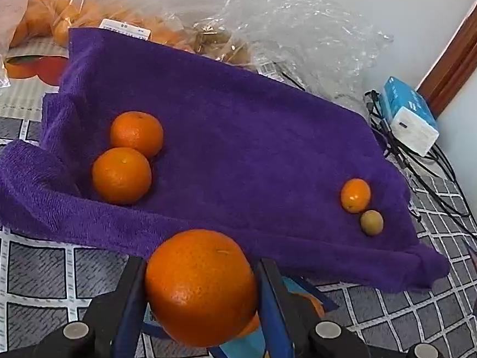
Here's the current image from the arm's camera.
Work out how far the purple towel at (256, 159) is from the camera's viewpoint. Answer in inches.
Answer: Approximately 12.2 inches.
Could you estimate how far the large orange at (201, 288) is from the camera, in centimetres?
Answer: About 9.9 centimetres.
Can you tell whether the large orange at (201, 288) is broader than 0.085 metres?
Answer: no
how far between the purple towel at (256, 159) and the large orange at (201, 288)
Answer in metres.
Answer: Roughly 0.224 metres in a straight line.
